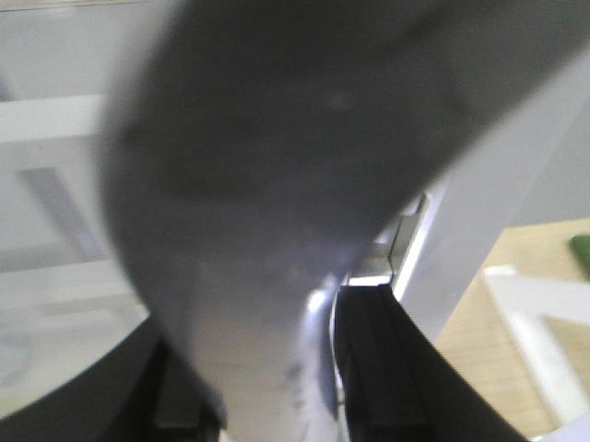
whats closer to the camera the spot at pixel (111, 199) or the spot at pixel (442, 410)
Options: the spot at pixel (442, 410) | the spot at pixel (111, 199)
the spot at pixel (442, 410)
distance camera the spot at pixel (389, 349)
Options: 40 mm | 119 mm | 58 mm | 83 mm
83 mm
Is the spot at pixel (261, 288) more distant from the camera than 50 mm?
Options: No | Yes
Yes
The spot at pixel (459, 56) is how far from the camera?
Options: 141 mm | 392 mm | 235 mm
141 mm
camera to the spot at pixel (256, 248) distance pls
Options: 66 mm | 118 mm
118 mm
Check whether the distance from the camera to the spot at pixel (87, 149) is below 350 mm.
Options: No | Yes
Yes
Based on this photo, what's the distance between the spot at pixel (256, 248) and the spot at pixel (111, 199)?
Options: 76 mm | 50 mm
76 mm
